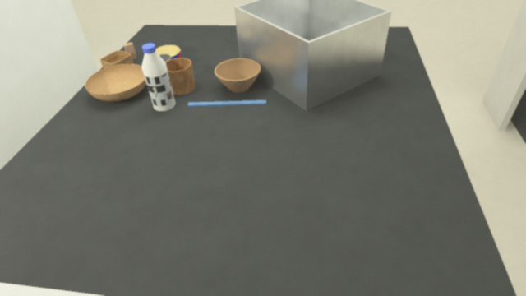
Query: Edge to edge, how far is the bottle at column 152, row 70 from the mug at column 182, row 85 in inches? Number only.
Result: 0.8
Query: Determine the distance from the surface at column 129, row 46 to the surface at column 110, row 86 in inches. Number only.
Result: 7.4
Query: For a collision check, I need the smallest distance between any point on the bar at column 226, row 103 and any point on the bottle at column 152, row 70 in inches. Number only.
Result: 1.5
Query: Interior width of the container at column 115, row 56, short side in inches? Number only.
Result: 2.6
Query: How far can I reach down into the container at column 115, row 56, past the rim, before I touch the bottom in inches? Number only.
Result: 1.2
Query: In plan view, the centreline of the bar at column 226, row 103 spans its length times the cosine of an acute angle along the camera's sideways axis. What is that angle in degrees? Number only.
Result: 1
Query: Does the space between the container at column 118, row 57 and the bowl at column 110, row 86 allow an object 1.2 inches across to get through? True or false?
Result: true
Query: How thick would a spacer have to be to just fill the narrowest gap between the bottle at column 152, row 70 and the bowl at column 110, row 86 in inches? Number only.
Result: 1.7
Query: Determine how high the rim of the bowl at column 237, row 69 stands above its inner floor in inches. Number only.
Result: 2.1
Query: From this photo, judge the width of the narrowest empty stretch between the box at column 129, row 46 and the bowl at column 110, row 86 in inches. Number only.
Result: 4.8
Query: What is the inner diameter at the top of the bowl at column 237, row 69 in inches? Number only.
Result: 4.6
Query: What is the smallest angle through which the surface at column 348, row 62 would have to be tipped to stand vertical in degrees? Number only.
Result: 0
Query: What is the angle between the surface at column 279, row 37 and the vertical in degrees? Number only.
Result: 0
